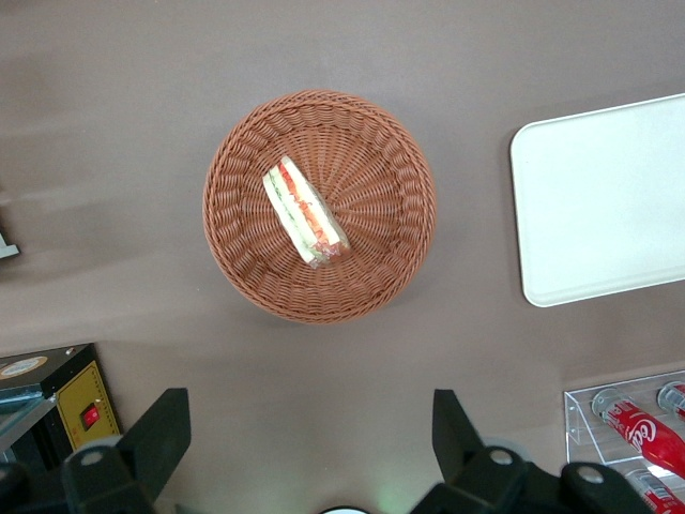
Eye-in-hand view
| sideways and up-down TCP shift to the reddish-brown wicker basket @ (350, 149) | Right by 0.021 meters, then up by 0.135 meters. |
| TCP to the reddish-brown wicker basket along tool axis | 0.407 meters. |
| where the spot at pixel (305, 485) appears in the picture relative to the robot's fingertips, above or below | Below. |
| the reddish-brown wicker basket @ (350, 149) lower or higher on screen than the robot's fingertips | Higher. |
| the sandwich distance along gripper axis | 0.307 meters. |
